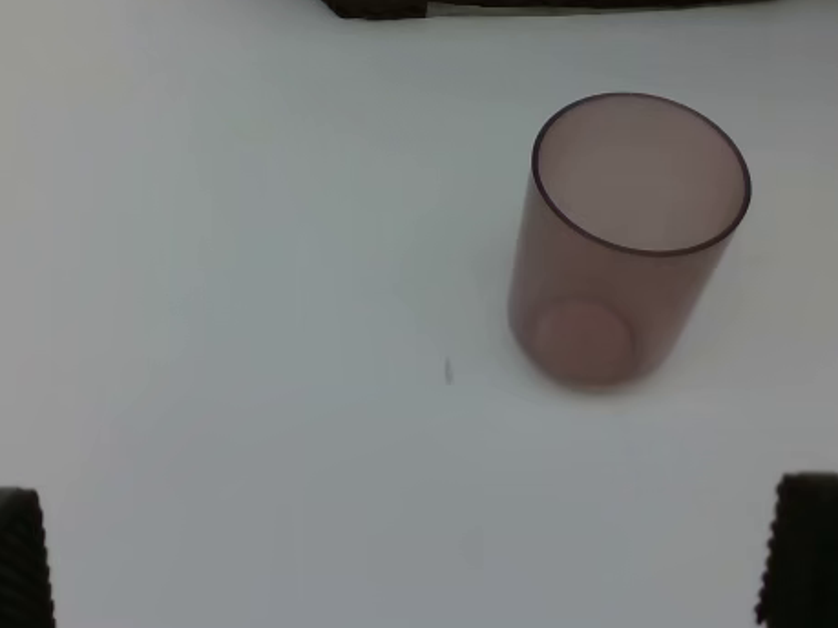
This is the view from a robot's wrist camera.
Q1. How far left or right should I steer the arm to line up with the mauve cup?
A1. 3.6 inches to the right.

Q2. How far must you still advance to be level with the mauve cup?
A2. 10.4 inches.

